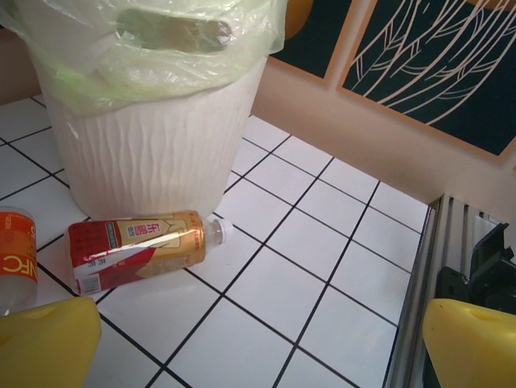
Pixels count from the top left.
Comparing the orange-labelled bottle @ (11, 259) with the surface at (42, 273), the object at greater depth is the surface at (42, 273).
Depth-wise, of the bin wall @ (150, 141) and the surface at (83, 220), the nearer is the bin wall @ (150, 141).
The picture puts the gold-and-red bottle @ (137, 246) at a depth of 0.34 meters.
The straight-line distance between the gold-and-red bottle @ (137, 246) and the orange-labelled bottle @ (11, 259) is 0.11 meters.
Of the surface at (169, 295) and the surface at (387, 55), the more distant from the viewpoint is the surface at (387, 55).
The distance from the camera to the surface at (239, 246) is 0.45 meters.
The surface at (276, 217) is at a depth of 0.51 meters.
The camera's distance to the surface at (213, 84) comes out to 0.30 meters.
